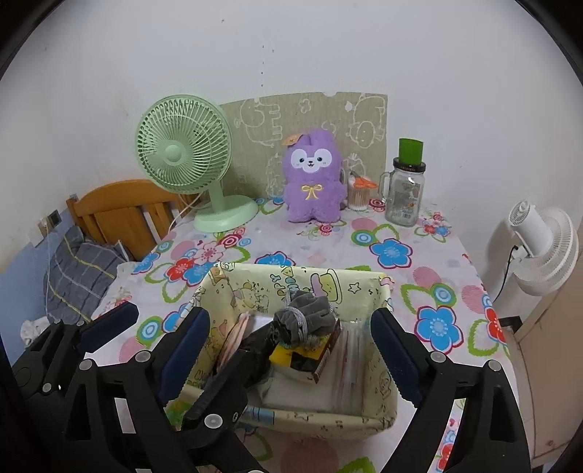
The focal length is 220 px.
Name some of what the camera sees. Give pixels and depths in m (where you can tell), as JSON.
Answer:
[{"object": "grey drawstring pouch", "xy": [310, 317], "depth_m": 0.196}, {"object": "pale yellow cartoon-print box", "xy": [292, 280], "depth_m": 0.241}, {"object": "white fan", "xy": [539, 247]}, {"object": "purple plush", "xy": [313, 182], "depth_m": 0.459}]

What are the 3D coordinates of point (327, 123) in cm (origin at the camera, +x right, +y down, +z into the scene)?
(9.1, -30.9, 48.4)

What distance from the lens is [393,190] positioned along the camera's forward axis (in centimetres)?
42.6

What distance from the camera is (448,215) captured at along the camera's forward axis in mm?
549

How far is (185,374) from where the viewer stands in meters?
0.079

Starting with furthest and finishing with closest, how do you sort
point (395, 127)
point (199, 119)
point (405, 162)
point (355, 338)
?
point (395, 127), point (405, 162), point (199, 119), point (355, 338)

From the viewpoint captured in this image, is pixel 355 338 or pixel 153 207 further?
pixel 153 207

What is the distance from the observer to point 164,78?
1.432ft

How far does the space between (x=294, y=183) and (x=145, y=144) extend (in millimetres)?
336

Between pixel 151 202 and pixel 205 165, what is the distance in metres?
0.447

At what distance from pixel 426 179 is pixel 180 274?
64.2 cm

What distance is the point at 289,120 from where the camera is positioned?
1.629ft

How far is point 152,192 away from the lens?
25.81 inches

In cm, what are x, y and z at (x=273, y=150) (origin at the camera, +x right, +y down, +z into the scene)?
(-4.4, -26.2, 55.4)

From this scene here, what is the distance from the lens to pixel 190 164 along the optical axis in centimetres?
37.3

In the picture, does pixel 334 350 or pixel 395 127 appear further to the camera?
pixel 395 127

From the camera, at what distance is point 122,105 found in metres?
0.489

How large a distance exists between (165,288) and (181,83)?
554 millimetres
